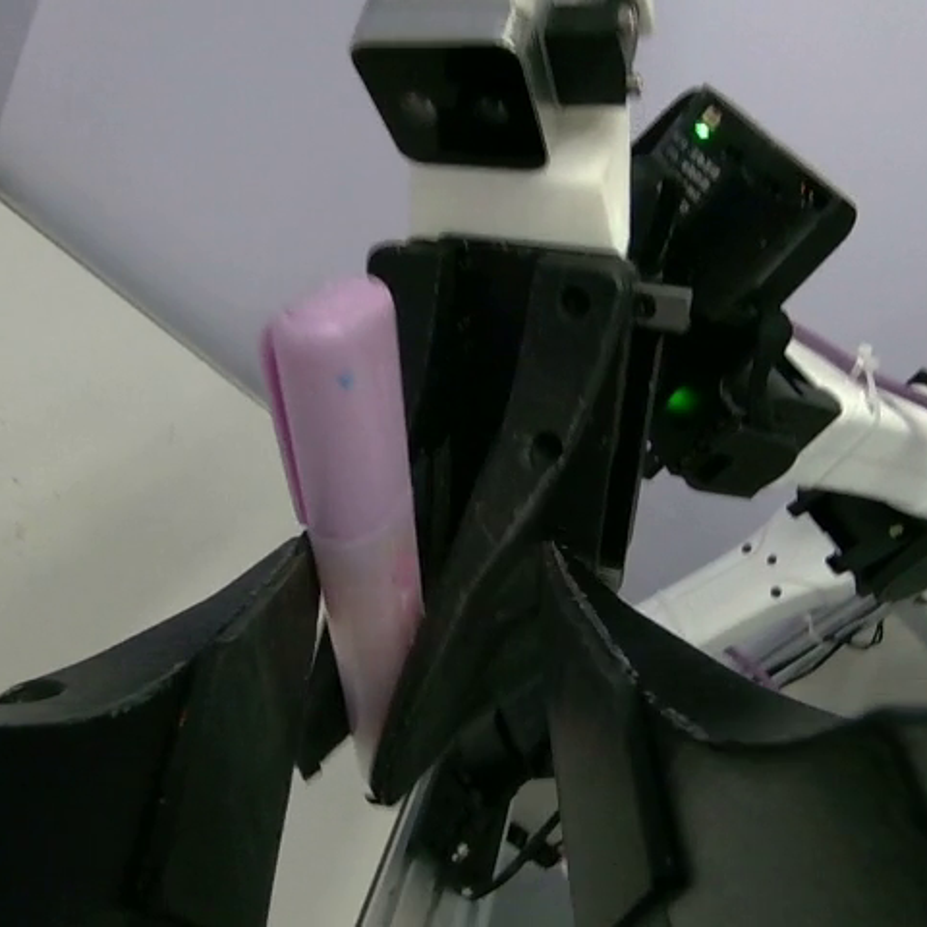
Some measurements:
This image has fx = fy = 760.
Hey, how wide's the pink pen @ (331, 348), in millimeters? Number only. 19
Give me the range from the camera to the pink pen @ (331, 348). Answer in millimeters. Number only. 109
